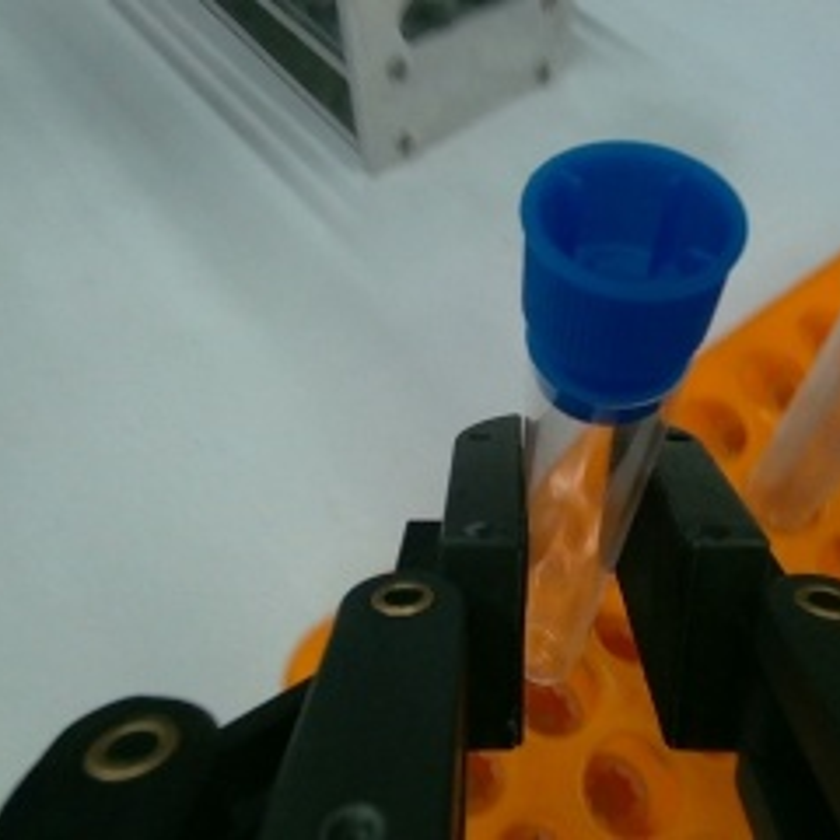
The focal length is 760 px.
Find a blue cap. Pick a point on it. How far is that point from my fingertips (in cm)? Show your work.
Where the fingertips would meet: pixel (553, 464), depth ≈ 11.2 cm
Blue cap: pixel (631, 211), depth ≈ 6.2 cm
Ahead = object depth - fingertip depth = 6.2 - 11.2 = -5.0 cm
Right of the fingertips ≈ 0.2 cm
Down from the fingertips ≈ -2.4 cm
Straight-line distance = sqrt(ahead^2 + right^2 + down^2) = sqrt((-5.0)^2 + 0.2^2 + (-2.4)^2) = 5.5 cm
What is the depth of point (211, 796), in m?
0.06
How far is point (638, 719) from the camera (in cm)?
14.6
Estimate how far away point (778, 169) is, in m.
0.29
